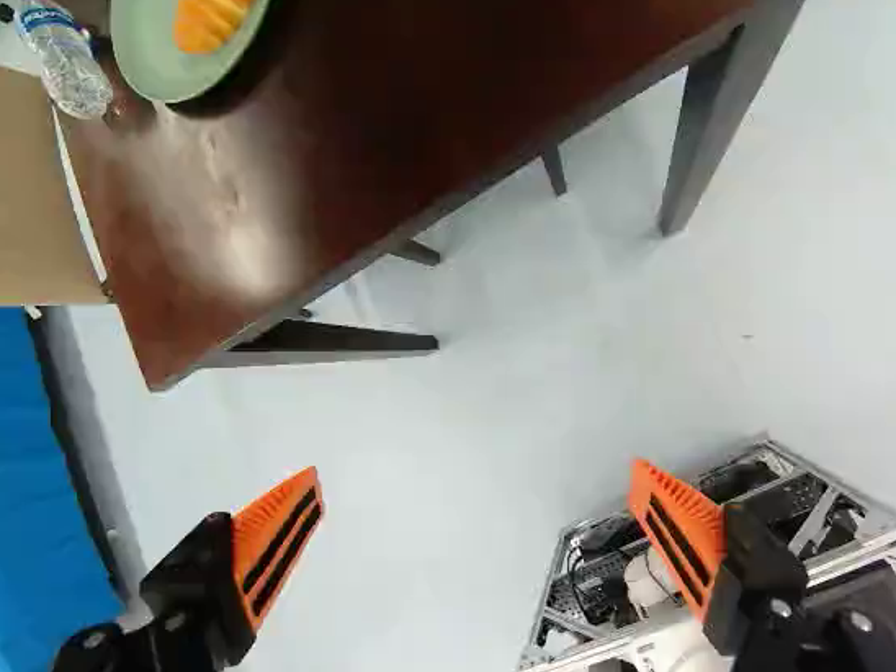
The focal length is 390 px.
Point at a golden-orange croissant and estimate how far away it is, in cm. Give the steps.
Position in the image: (213, 7)
Edge pixels: (175, 17), (244, 17)
Span in the image = 244 − 175 = 69 px
Real span ≈ 6.7 cm
Depth = focal length × real span ÷ span in the image = 390 × 6.7 ÷ 69 = 37.9 cm
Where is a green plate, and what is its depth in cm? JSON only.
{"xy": [165, 72], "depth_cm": 41.8}
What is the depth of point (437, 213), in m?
0.357
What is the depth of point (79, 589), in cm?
155.9
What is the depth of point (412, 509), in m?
1.222
